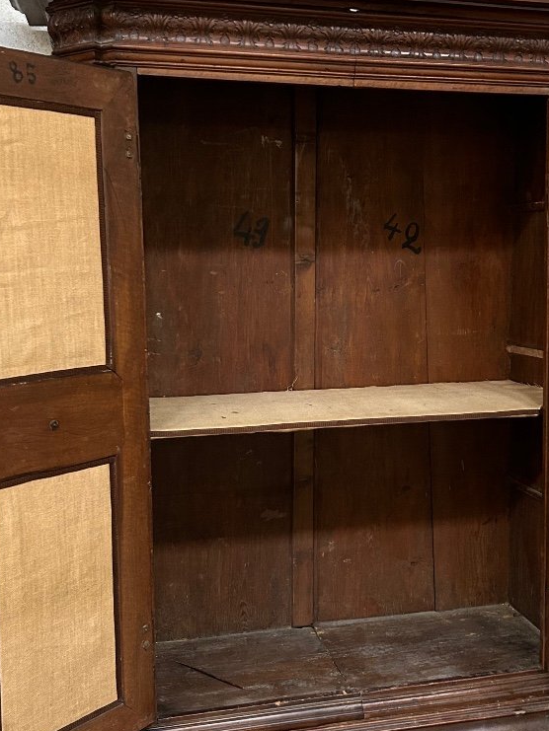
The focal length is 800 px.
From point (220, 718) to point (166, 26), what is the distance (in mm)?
1541

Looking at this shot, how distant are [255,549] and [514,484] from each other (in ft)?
2.68

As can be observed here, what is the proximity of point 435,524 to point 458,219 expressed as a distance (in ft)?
3.07

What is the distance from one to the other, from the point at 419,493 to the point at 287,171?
3.43 ft

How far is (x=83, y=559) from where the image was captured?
5.59 feet

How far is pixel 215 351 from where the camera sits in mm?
2298

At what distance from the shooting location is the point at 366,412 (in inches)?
79.0

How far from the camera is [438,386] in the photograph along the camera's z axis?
2.36m

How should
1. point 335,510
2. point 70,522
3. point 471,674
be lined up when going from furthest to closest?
point 335,510, point 471,674, point 70,522

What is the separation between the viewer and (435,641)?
224cm

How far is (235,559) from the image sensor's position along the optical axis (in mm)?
2377

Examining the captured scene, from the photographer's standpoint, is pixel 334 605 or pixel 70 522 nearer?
pixel 70 522

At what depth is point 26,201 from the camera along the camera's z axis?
1544mm

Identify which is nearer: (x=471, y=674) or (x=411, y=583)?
(x=471, y=674)

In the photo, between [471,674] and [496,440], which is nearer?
[471,674]

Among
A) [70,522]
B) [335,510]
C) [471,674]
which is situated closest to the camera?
[70,522]

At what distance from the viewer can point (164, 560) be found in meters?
2.33

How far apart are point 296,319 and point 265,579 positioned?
2.55 ft

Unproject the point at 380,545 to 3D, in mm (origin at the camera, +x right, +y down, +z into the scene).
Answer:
(325, 547, 2449)

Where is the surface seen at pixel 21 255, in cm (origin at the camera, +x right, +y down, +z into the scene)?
(-48, -21, 155)

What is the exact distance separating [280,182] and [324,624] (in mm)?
1311

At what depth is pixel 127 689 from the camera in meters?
1.79

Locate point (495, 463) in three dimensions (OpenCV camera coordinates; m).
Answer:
(0.69, 0.31, 2.48)
